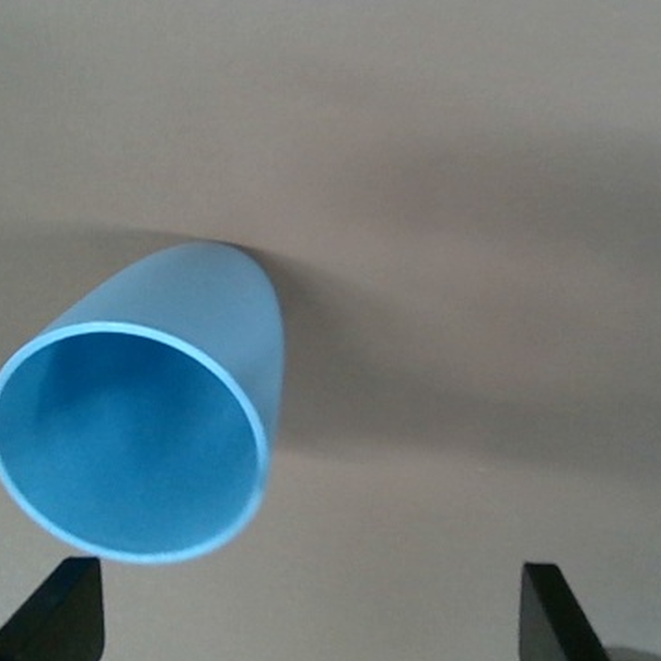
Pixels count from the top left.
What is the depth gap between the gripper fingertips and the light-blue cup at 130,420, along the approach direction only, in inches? 3.6
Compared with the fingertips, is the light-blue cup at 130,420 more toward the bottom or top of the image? top
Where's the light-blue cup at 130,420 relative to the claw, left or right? left
